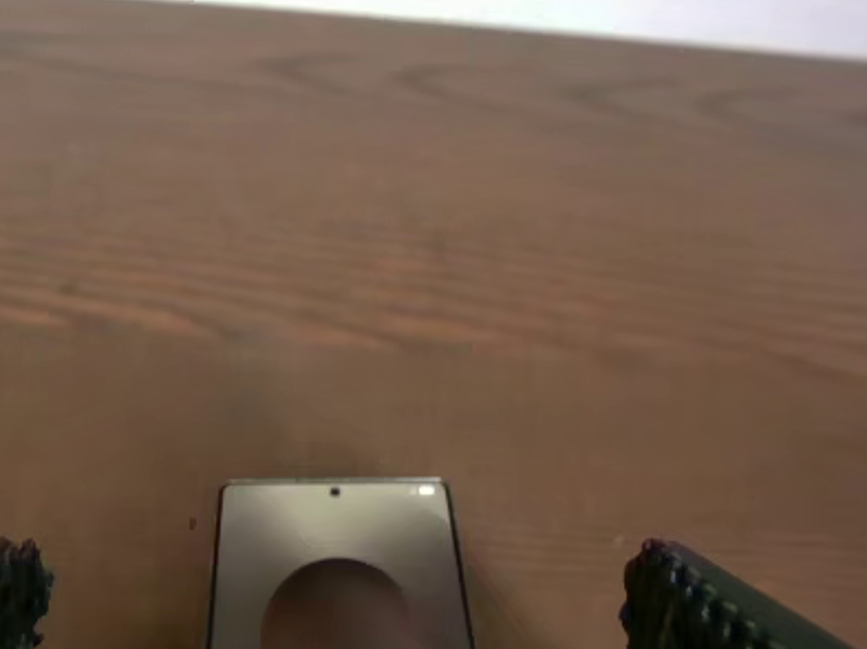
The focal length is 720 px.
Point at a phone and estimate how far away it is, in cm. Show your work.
Pixel: (338, 645)
Edge pixels: (210, 601), (466, 601)
Size in pixels = 466 − 210 = 256 px
Actual size ≈ 7.5 cm
Distance = focal length × actual size ÷ size in pixels = 720 × 7.5 ÷ 256 = 21.1 cm
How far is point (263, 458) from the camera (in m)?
0.253
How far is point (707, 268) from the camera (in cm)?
35.0
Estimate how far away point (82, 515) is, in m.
0.232
